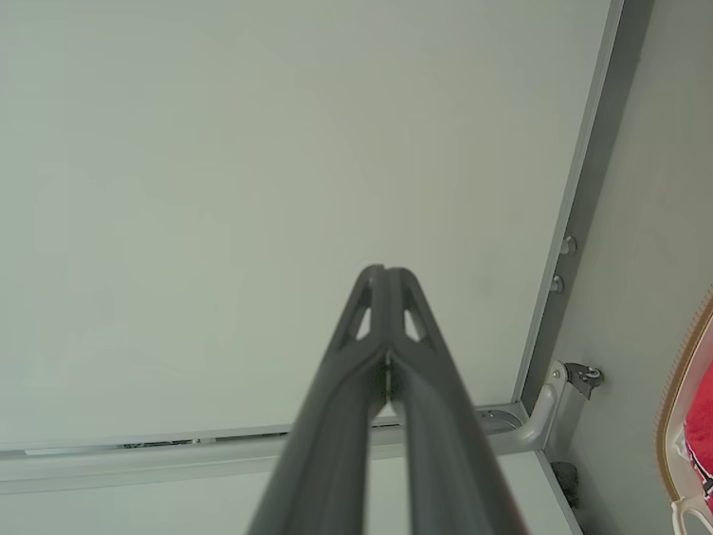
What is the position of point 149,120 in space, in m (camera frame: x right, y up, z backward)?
(-0.291, 0.208, -0.669)

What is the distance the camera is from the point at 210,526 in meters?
0.820

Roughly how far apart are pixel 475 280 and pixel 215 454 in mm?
627

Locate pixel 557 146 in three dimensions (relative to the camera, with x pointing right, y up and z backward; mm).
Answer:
(329, 199, -753)

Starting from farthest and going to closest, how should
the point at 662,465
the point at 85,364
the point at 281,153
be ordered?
the point at 85,364 > the point at 281,153 > the point at 662,465

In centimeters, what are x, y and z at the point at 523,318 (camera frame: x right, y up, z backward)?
(34.6, -10.2, -95.0)

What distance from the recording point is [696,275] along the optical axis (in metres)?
0.621

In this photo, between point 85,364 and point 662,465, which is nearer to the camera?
point 662,465

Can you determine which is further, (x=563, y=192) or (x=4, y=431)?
(x=4, y=431)

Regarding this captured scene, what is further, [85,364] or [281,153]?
[85,364]

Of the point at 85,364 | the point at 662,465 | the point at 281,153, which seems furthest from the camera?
the point at 85,364

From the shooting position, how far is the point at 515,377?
1045 millimetres

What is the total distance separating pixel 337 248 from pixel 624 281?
0.499 m

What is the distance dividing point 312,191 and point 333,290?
0.200m

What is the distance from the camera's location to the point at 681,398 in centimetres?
47.3

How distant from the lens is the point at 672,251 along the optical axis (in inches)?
26.22

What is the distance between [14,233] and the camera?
0.725m

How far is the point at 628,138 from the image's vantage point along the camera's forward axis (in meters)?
0.756

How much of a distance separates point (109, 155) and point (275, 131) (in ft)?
0.785

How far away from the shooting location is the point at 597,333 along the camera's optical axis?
865 millimetres

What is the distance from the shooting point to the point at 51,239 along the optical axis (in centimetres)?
73.8

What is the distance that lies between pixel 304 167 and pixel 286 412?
0.542m

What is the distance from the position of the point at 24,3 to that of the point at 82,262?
0.372 m
